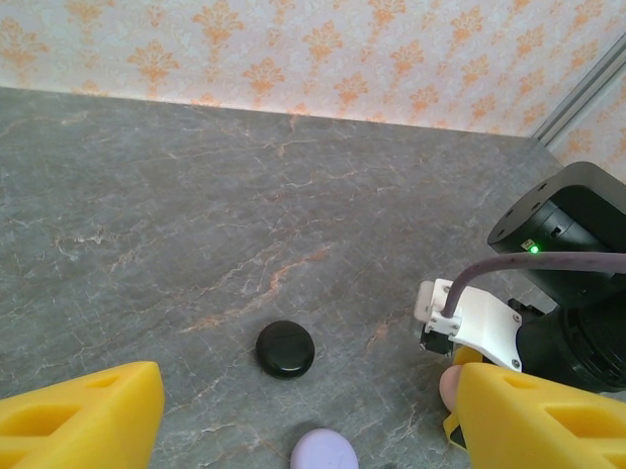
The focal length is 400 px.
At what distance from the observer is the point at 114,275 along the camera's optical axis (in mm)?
332

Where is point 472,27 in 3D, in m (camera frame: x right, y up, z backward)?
(0.239, 0.309, -0.595)

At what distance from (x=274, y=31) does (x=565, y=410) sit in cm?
53.0

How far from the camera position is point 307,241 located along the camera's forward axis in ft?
1.41

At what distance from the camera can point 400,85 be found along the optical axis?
0.64m

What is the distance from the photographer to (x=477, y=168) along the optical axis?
2.162 feet

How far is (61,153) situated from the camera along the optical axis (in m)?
0.40

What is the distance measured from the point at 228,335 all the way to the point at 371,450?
0.481 ft

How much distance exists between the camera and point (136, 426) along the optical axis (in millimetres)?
79

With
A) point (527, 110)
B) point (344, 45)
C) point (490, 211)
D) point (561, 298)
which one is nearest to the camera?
point (561, 298)

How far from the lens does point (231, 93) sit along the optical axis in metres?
0.55

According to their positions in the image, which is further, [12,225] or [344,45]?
[344,45]

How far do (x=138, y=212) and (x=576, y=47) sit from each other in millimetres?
765

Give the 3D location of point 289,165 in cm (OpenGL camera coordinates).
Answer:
(-3.0, 8.7, -50.2)

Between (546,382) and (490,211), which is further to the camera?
(490,211)

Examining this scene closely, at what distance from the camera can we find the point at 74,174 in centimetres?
38.4

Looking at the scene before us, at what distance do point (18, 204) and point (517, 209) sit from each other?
402 mm

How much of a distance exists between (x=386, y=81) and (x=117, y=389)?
0.63m

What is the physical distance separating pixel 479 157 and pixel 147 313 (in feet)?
1.94

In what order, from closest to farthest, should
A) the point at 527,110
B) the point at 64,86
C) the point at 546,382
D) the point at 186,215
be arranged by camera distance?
1. the point at 546,382
2. the point at 186,215
3. the point at 64,86
4. the point at 527,110

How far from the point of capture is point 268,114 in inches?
21.90

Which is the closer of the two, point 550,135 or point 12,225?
point 12,225

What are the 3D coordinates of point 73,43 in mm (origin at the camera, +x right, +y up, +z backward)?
(-271, 215, -439)
